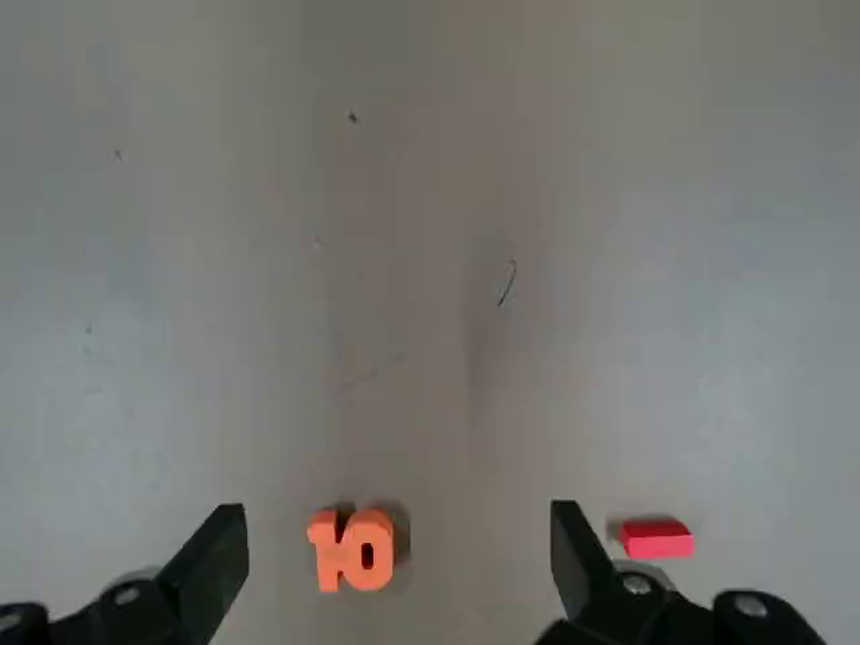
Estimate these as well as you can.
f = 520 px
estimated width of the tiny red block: 1.7 cm
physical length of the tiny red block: 3.4 cm
